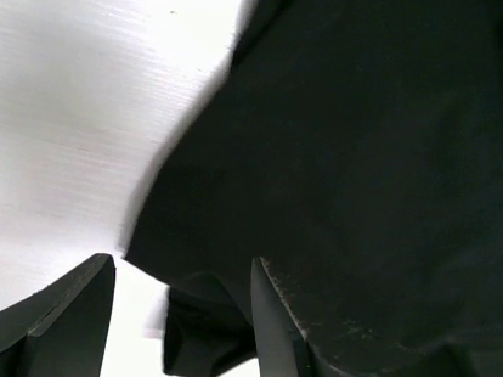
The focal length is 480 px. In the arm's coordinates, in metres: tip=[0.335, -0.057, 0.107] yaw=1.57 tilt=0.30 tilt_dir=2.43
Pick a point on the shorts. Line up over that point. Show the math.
Shorts: pixel (401, 135)
Going straight down, the gripper lands at: (146, 124)
Gap right in the image ~ 0.128 m
Gap up in the image ~ -0.013 m
Image right, in the arm's axes = (cos(yaw), sin(yaw)) = (cos(1.57), sin(1.57)) = (0.001, 1.000)
Image up, in the arm's axes = (-sin(yaw), cos(yaw)) = (-1.000, 0.001)
Move = gap right * image right + gap up * image up = 0.128 * (0.001, 1.000) + (-0.013) * (-1.000, 0.001) = (0.013, 0.128) m
New position = tip + move = (0.335, -0.057) + (0.013, 0.128) = (0.348, 0.071) m
Length of the move = sqrt(0.013**2 + 0.128**2) = 0.129 m
Lined up to begin with (within 0.02 m)? 0.129 >= 0.02, so no
